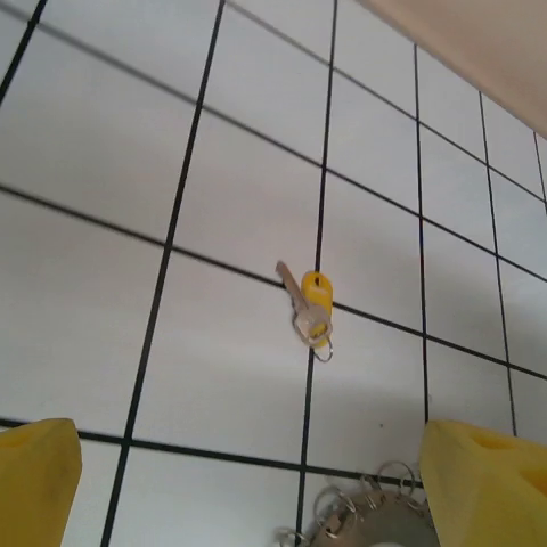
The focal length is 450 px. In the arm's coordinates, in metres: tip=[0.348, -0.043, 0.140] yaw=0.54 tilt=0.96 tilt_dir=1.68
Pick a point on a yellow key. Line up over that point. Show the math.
Yellow key: pixel (315, 299)
Going straight down, the gripper lands at: (97, 446)
Gap right in the image ≈ 0.121 m
Gap up in the image ≈ 0.087 m
Image right, in the arm's axes = (cos(yaw), sin(yaw)) = (cos(0.54), sin(0.54)) = (0.858, 0.514)
Image up, in the arm's axes = (-sin(yaw), cos(yaw)) = (-0.514, 0.858)
Move = gap right × image right + gap up × image up = 0.121 × (0.858, 0.514) + 0.087 × (-0.514, 0.858) = (0.059, 0.137) m
Goal = tip + move = (0.348, -0.043) + (0.059, 0.137) = (0.407, 0.094) m
Distance to move = √(0.059² + 0.137²) = 0.149 m
Lined up to begin with (within 0.02 m)? 0.149 ≥ 0.02, so no
